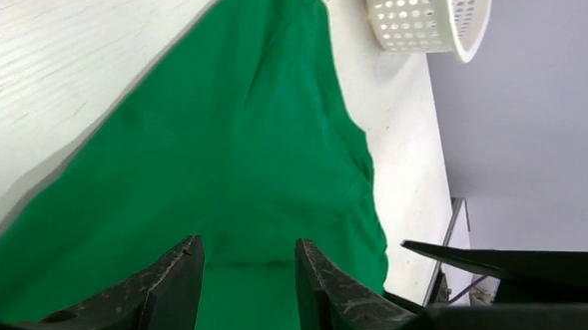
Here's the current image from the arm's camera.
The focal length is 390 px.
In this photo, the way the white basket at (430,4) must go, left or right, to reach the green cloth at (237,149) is left.
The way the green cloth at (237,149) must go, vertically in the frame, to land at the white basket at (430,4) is up.
